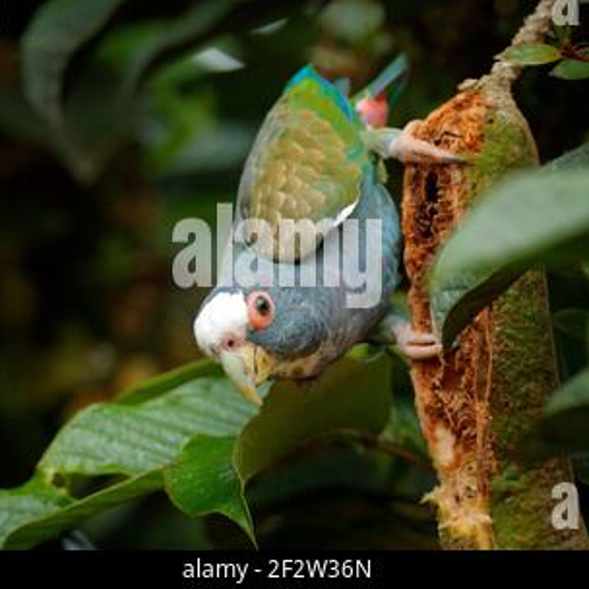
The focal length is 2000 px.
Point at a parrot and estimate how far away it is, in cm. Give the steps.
Location: (322, 194)
Edges: (260, 400), (396, 59)
Size in pixels = √((396 − 260)² + (400 − 59)²) = 367 px
True size ≈ 18.0 cm
Distance from the camera = focal length × true size / size in pixels = 2000 × 18.0 / 367 = 98.1 cm
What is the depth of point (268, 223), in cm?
97.9
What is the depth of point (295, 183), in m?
0.982
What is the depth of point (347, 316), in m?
0.983
